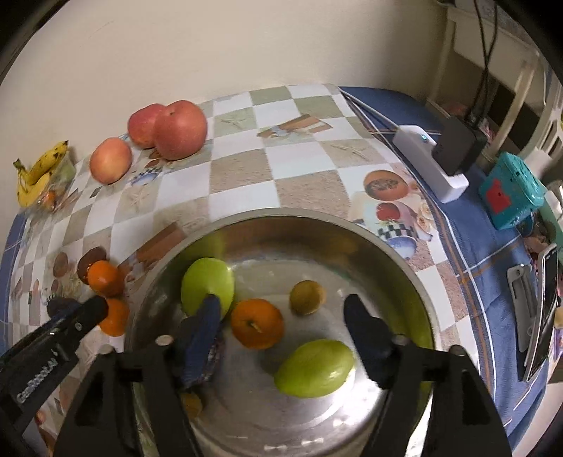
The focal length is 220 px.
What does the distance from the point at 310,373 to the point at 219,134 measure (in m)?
0.307

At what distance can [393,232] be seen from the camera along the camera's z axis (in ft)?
0.605

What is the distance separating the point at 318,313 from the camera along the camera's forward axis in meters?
0.162

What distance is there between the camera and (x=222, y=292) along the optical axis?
0.143 m

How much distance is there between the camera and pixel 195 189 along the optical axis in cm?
21.7

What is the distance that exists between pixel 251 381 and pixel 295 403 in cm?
3.8

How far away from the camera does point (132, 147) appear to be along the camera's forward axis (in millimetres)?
293

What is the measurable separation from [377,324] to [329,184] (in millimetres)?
156

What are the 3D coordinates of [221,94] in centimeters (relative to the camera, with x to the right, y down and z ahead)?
(-11.1, -27.6, 32.6)

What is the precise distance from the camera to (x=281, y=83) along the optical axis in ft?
1.083

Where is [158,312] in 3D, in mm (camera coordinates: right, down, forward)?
(-99, 58, 149)

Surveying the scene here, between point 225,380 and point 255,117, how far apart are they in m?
0.333

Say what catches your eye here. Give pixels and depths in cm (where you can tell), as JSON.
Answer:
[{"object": "teal box", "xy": [510, 190]}, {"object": "round green fruit", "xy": [208, 285], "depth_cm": 14.1}, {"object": "small brown-yellow fruit", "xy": [307, 297], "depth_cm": 14.8}, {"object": "steel bowl", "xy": [405, 260]}, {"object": "black adapter", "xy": [454, 148], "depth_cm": 16.3}, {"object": "phone", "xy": [542, 309]}]

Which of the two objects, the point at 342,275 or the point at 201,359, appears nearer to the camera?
the point at 201,359

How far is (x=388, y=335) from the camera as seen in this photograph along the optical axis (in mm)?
72

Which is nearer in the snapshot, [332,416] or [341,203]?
[332,416]

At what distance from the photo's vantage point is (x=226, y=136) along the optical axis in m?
0.274

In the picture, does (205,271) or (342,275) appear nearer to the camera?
(205,271)
